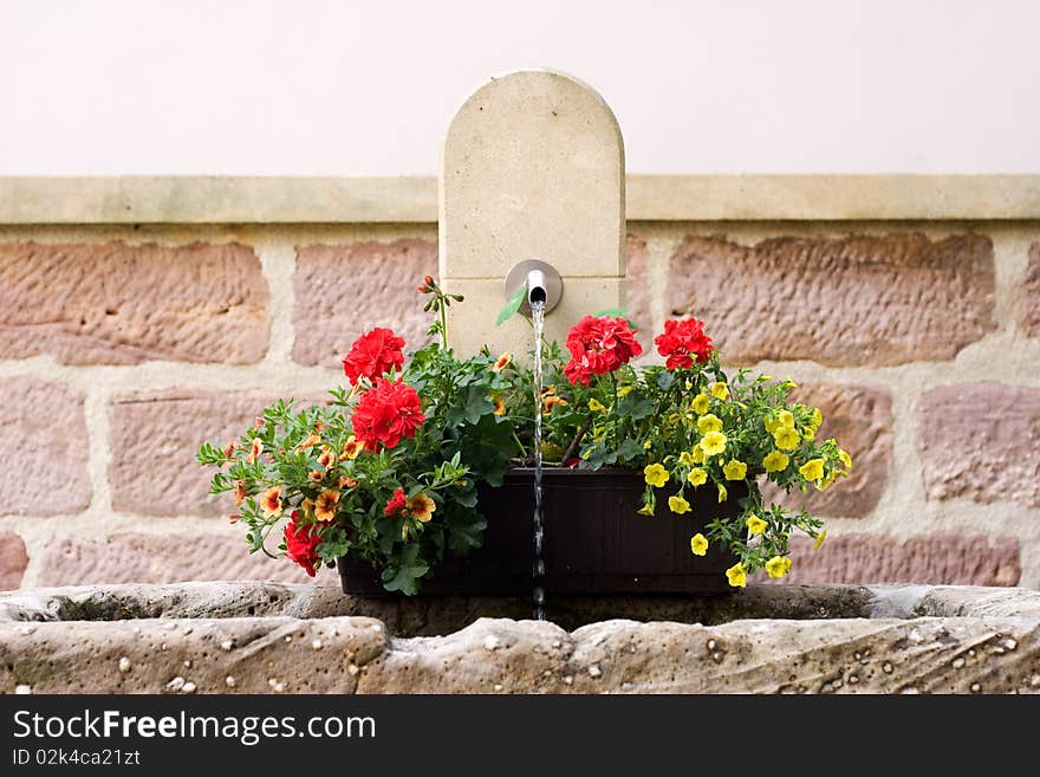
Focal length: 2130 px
- I'm wondering whether the red flower cluster near (599, 348) is less wide than 0.2 meters. Write 1 for yes and 0 for no.
- 1
- I'm wondering whether the arched stone slab is less wide than 0.13 meters. Write 1 for yes and 0 for no.
- 0
- How much length does the dark planter box have?
- Around 0.51 meters long.
- depth of the dark planter box
- It's 2.70 meters away.
- How far does the dark planter box near (579, 542) sit from the arched stone slab near (530, 202)?
- Close to 0.51 meters.
